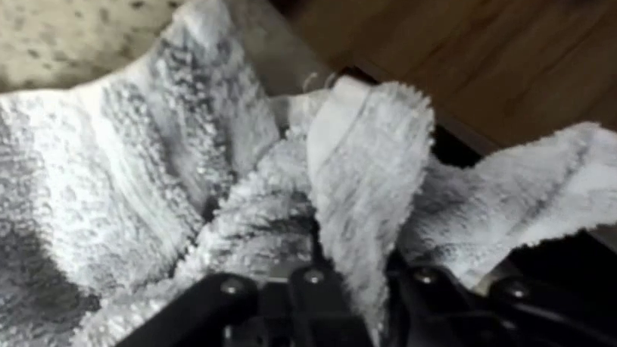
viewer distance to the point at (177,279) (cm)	15.1
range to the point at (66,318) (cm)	15.3
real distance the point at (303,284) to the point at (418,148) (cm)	5.0
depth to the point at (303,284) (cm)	12.6
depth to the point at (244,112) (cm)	15.4
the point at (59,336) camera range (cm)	15.0
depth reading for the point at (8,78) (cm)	14.5
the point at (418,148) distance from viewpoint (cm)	15.1
